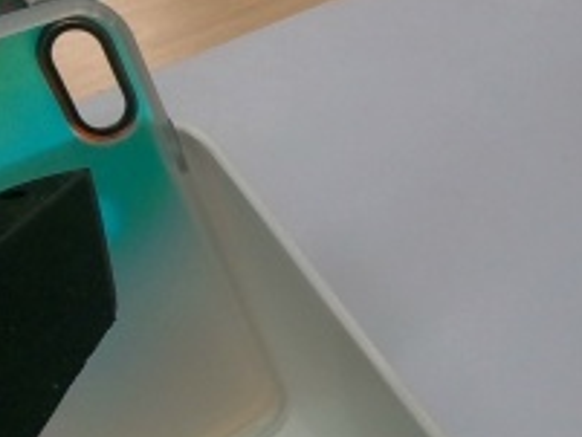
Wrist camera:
Find the depth of pixel 227,371. (Unit: centimetres) Digits only.
21.5
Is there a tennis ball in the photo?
No, there is not.
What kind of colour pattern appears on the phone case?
A teal-to-pale gradient
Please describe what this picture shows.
A translucent, partly teal phone case with an oval camera opening rests against a pale, rimmed container on a light grey surface, with a dark gripper finger at the left edge.
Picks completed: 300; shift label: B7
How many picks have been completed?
A total of 300 picks have been completed.
How far from the camera would you say the phone case at 166,340 is (centimetres)? Digits only.
20.3
Between the white bin at 374,377 and pixel 450,308, which is further from where the shot was taken?
pixel 450,308
